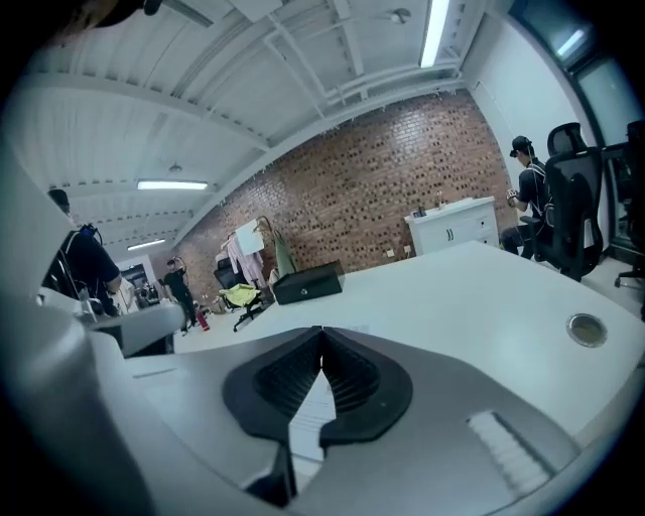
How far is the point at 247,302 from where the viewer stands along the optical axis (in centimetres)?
199.2

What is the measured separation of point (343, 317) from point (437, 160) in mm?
2361

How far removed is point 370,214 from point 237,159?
2625 mm

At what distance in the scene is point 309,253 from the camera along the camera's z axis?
248.1cm

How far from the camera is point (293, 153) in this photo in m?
2.19

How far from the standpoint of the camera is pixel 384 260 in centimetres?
209.8

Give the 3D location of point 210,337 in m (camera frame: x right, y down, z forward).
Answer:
(-1.896, 1.446, 2.033)

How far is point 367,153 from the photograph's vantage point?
1.85 metres

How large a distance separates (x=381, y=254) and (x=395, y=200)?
0.78m

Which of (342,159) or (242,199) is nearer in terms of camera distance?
(342,159)

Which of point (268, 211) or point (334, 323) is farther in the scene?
point (268, 211)

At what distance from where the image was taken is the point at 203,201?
3.18 meters

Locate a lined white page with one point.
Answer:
(309, 408)

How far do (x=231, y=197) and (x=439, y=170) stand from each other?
12.071 ft

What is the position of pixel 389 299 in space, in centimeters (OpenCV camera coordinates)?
(16.1, 11.4, 33.6)

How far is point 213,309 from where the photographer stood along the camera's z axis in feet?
9.97

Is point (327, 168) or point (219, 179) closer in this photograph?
point (327, 168)

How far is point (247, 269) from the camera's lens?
2.44 meters
